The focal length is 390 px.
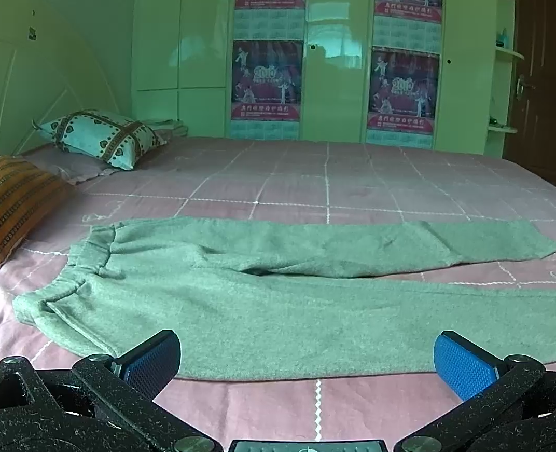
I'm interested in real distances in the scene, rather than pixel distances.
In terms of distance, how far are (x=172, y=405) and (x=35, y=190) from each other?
2.006ft

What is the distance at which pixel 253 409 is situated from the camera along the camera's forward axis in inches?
12.45

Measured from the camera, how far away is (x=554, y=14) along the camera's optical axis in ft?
6.799

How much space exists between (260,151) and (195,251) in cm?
87.5

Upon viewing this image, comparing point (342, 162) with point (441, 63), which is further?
point (441, 63)

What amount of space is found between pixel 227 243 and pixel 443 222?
0.442 metres

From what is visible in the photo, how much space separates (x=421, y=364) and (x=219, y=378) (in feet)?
0.660

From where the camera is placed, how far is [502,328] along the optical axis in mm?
415

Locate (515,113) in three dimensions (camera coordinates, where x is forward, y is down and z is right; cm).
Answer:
(239.6, -84.4, 171.0)

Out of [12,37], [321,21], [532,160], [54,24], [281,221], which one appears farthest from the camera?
[532,160]

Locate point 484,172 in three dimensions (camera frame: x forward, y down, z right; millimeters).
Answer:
(1258, -200, 736)

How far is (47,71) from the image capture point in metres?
1.276

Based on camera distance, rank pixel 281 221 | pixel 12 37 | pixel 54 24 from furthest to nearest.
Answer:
pixel 54 24 → pixel 12 37 → pixel 281 221

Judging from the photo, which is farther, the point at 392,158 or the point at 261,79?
the point at 261,79

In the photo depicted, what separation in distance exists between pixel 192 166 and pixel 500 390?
1158mm

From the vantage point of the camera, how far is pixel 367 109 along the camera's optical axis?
2088 millimetres

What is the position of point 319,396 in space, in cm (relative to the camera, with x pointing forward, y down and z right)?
(33.0, 15.4, 3.6)

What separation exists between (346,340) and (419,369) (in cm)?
8.8

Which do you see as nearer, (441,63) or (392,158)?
(392,158)

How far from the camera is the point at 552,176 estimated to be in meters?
2.520

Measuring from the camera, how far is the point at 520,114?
7.850 feet

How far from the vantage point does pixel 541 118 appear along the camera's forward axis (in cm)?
237.7

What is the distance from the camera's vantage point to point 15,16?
1.014 meters
